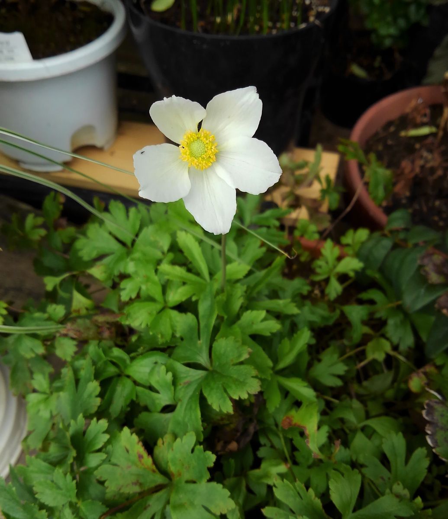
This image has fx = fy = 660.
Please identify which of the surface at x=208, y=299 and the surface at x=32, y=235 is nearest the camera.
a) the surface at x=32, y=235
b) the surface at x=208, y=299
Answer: b) the surface at x=208, y=299
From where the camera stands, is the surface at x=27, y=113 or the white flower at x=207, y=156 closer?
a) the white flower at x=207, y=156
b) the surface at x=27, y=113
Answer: a) the white flower at x=207, y=156
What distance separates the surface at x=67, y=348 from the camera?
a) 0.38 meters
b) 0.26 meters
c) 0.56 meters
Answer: a) 0.38 meters
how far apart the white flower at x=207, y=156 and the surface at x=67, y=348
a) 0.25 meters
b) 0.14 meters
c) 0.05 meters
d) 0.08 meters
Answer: b) 0.14 meters
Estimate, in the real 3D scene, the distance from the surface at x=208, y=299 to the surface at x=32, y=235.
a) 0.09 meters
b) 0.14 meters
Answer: b) 0.14 meters
